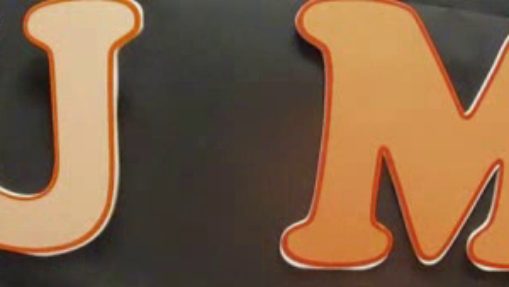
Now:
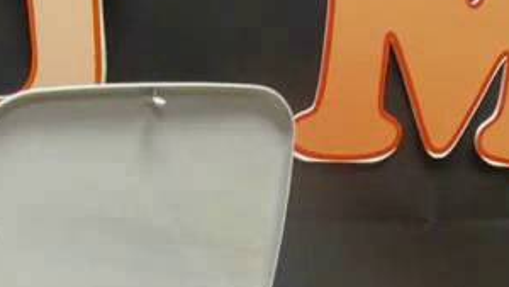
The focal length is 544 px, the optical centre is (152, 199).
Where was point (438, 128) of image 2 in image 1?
[429, 236]
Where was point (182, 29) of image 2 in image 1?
[188, 142]
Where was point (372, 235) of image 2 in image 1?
out of view
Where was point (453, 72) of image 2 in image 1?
[445, 182]
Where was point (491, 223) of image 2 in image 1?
out of view
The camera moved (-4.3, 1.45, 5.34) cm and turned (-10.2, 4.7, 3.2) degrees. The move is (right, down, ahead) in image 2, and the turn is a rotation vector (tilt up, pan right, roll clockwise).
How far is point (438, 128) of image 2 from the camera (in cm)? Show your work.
Same point in image 1: (429, 236)
Lens distortion: too large to triangulate
Depth by eye ≈ 52.0 cm
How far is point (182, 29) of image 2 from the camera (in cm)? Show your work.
Same point in image 1: (188, 142)
Lens distortion: too large to triangulate
Depth by eye ≈ 50.7 cm
